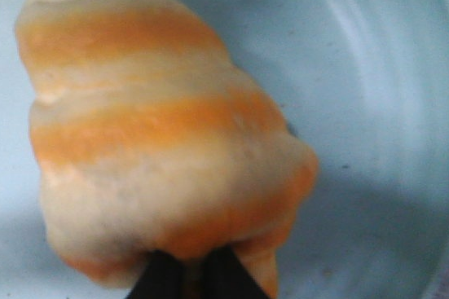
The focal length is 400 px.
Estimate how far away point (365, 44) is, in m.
0.143
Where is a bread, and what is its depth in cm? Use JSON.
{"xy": [165, 151], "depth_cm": 10.5}
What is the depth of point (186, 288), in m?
0.103
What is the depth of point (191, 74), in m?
0.115
